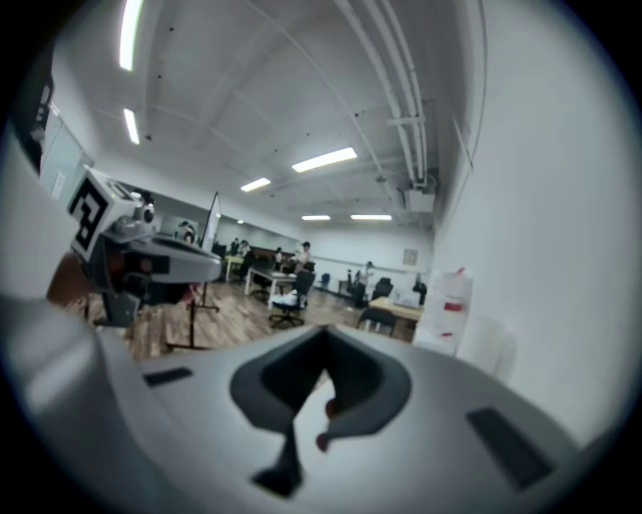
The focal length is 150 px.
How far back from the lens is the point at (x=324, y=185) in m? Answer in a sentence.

It's 4.08 metres away.

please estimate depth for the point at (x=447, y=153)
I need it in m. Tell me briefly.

About 1.60 metres.

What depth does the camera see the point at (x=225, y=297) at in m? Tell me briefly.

Roughly 3.01 metres.

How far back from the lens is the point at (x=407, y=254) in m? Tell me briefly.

Looks like 4.81 metres.

